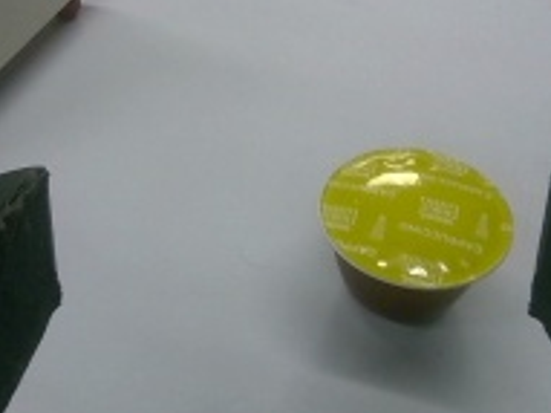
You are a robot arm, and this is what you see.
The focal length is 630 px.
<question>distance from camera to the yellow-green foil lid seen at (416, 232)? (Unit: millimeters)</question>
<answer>171 mm</answer>
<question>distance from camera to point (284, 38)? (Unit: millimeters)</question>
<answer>309 mm</answer>
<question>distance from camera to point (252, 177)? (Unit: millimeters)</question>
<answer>240 mm</answer>
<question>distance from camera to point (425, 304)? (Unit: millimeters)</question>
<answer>191 mm</answer>
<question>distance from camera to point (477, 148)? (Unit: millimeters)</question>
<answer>254 mm</answer>
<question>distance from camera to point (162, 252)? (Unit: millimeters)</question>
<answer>214 mm</answer>
